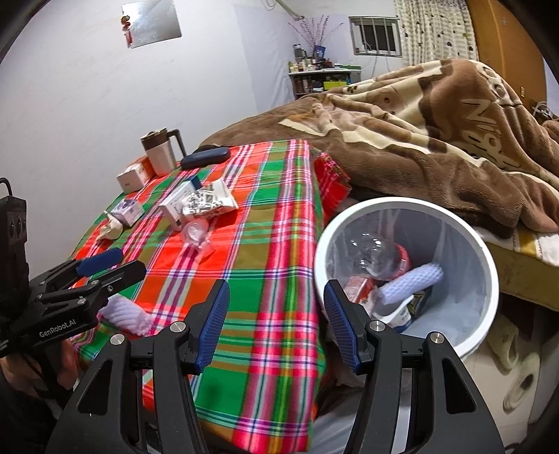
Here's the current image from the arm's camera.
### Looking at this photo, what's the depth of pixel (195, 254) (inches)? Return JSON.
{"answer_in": 11}

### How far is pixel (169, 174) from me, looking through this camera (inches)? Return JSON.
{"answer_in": 22}

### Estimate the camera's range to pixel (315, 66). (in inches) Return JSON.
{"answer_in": 72}

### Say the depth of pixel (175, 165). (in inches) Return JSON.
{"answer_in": 23}

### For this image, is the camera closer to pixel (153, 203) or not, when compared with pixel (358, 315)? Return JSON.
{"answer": false}

